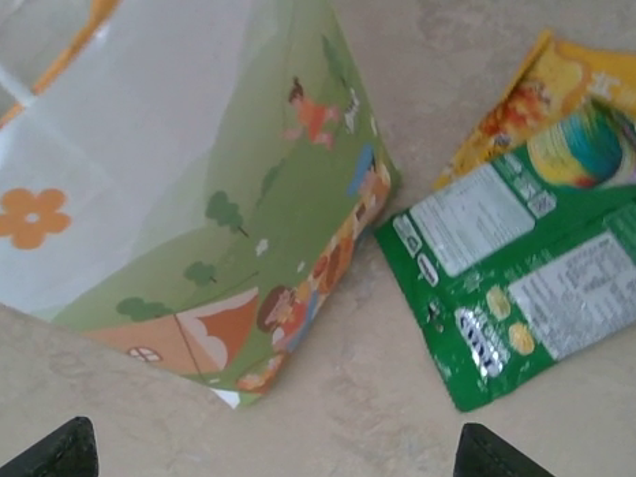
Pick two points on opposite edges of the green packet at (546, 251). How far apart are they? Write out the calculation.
Real size ≈ 12.4 cm
Edge pixels: (498, 157), (594, 343)
Size in pixels = √((594 − 498)² + (343 − 157)²) = 209 px
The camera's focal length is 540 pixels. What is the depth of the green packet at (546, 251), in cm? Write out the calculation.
Distance from the camera = focal length × real size ÷ size in pixels = 540 × 12.4 ÷ 209 = 32.0 cm
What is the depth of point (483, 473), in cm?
8.1
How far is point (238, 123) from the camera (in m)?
0.209
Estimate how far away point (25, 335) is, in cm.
48.5
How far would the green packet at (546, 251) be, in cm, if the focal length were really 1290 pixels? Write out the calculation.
Distance from the camera = focal length × real size ÷ size in pixels = 1290 × 12.4 ÷ 209 = 76.5 cm
